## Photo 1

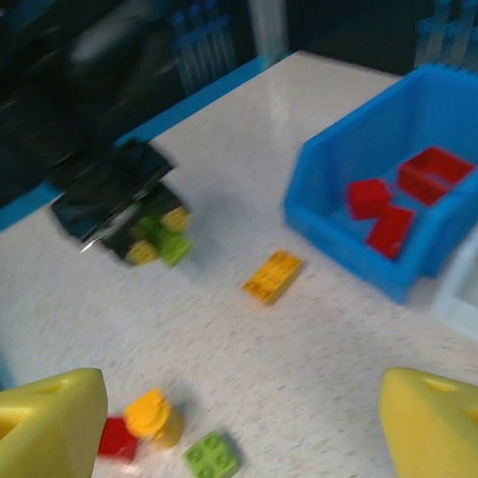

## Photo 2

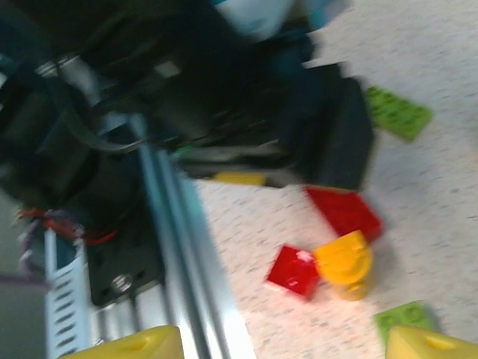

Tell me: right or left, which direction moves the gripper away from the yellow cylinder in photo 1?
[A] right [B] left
A
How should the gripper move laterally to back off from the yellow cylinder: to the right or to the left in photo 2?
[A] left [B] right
A
